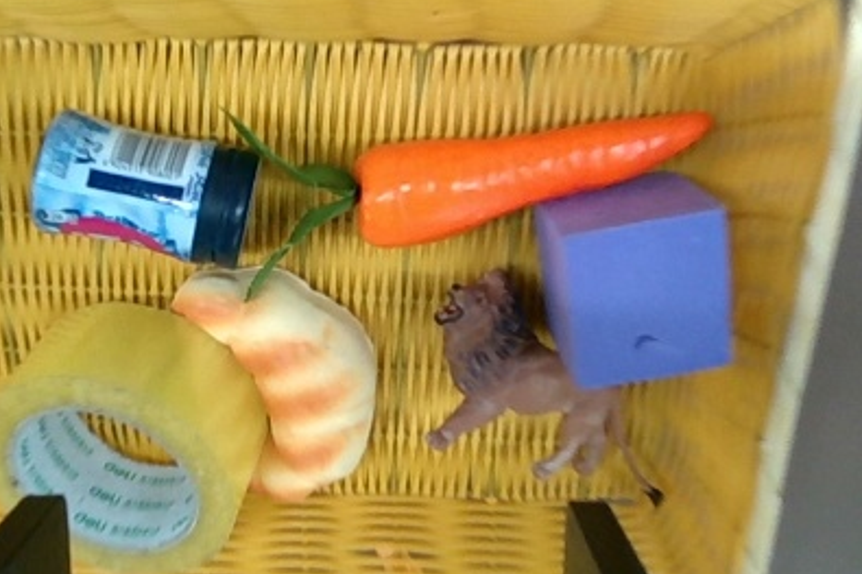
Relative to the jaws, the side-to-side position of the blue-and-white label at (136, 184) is 7.8 centimetres left.
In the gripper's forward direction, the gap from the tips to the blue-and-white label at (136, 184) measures 15.5 centimetres.
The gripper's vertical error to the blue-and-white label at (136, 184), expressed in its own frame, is 5.3 centimetres up.
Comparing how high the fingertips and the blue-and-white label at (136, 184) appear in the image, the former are lower.
